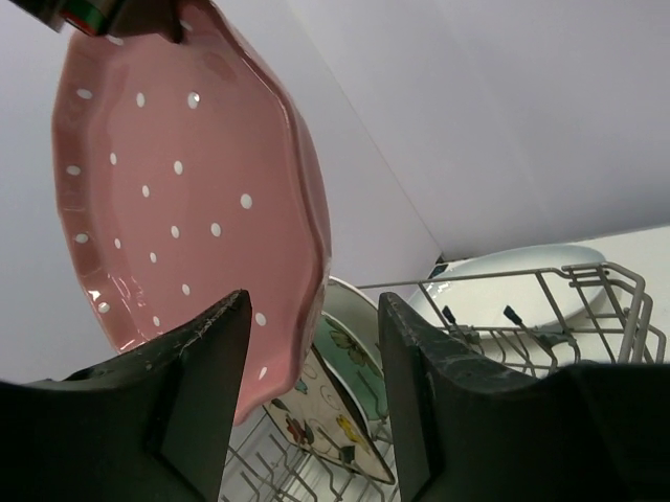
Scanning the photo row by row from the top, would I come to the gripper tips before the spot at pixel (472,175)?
no

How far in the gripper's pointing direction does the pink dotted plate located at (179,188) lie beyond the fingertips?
65 mm

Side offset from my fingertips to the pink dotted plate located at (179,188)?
left by 65 mm

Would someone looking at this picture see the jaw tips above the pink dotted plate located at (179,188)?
no

